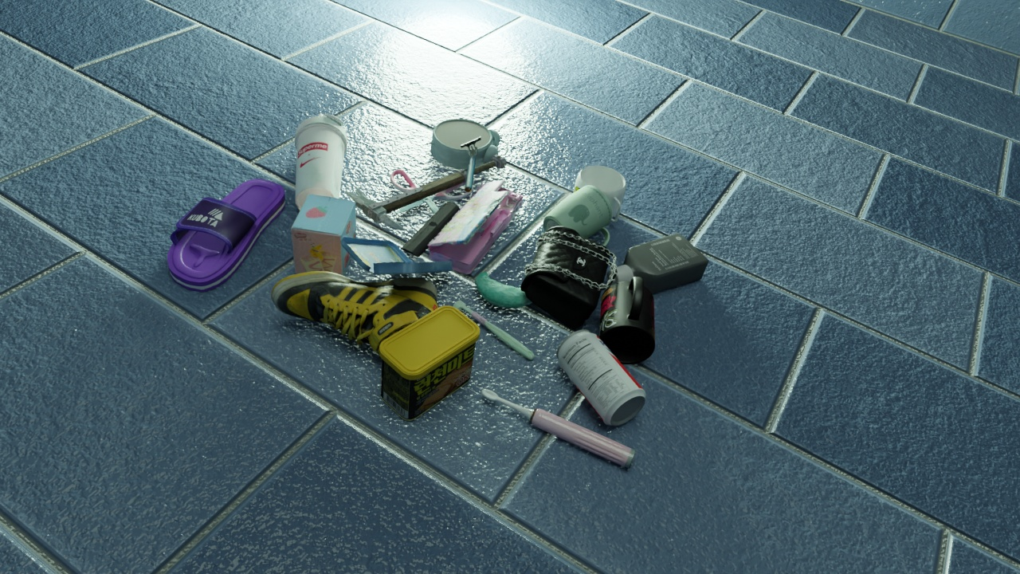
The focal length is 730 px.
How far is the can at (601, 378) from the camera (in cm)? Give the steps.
Opposite edges: (568, 336), (633, 418)
Physical span across the view ~ 14.8 cm
Apparent span = sqrt((633 - 568)**2 + (418 - 336)**2) = 105 px
Depth = focal length * physical span / apparent span = 730 * 14.8 / 105 = 102.9 cm
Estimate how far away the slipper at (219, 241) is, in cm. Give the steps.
Opposite edges: (260, 179), (179, 284)
Physical span across the view ~ 21.1 cm
Apparent span = sqrt((260 - 179)**2 + (284 - 179)**2) = 133 px
Depth = focal length * physical span / apparent span = 730 * 21.1 / 133 = 115.8 cm
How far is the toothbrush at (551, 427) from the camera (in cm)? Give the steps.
Opposite edges: (481, 391), (632, 460)
Physical span across the view ~ 22.5 cm
Apparent span = sqrt((632 - 481)**2 + (460 - 391)**2) = 166 px
Depth = focal length * physical span / apparent span = 730 * 22.5 / 166 = 98.9 cm
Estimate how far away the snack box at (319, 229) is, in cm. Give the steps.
Opposite edges: (323, 196), (323, 271)
Physical span across the view ~ 11.8 cm
Apparent span = 271 - 196 = 75 px
Depth = focal length * physical span / apparent span = 730 * 11.8 / 75 = 114.9 cm
